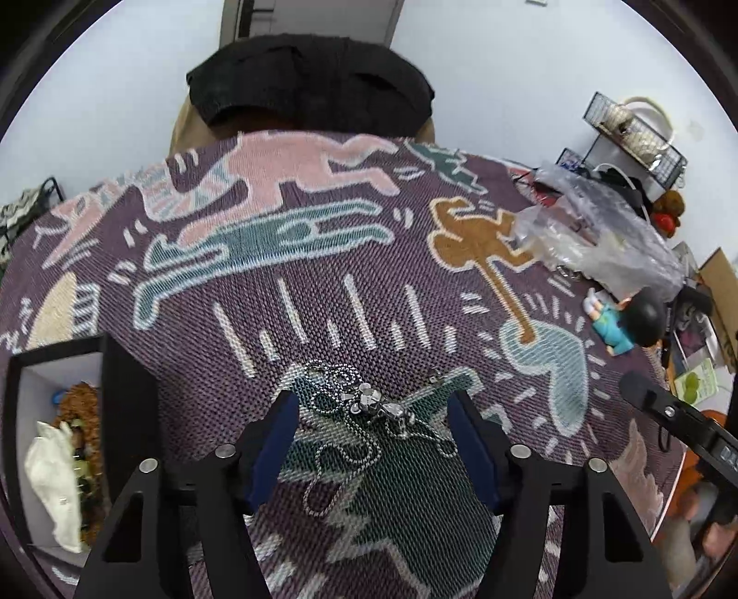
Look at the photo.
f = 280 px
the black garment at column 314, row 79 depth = 361 mm.
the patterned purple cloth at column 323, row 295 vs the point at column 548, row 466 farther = The patterned purple cloth at column 323, row 295.
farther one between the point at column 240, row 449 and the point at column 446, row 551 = The point at column 446, row 551.
